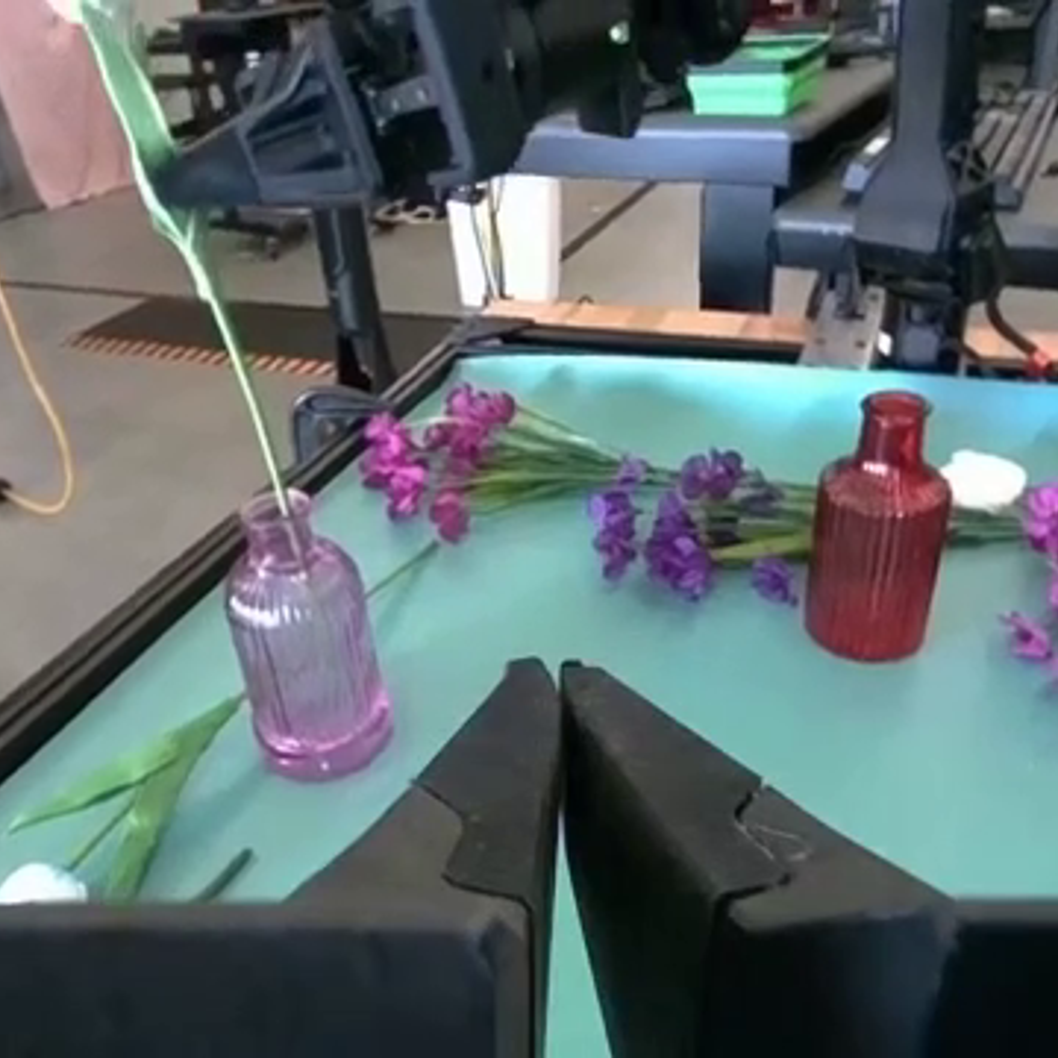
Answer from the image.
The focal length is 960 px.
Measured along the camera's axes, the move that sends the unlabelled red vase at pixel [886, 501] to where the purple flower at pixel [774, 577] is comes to 0.9 inches to the left, 1.5 inches down and 3.3 inches forward.
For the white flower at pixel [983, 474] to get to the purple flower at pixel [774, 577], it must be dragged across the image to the left.
